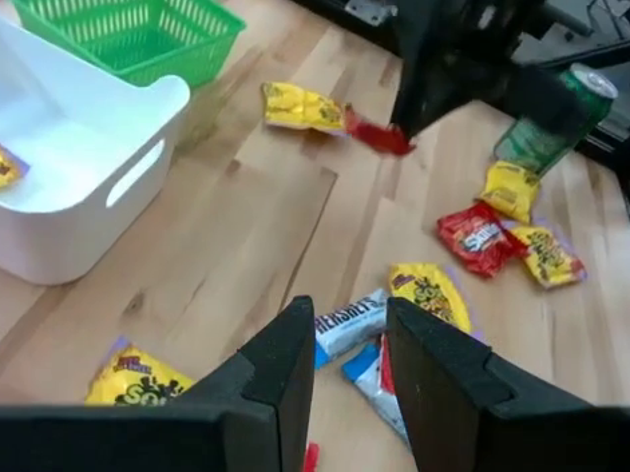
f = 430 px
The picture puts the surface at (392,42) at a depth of 58.3 cm.
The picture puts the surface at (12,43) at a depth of 29.4 cm.
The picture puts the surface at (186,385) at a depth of 23.4 cm.
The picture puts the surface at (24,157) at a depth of 29.0 cm.
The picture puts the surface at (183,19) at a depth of 41.6 cm.
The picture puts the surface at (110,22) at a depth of 38.6 cm.
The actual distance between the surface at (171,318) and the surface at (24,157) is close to 15.3 cm.
